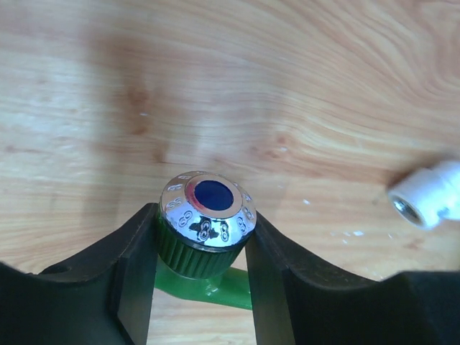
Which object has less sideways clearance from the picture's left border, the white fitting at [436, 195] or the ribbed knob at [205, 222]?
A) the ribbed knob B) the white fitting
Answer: A
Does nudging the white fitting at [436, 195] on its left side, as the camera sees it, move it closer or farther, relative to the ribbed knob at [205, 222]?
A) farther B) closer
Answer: A
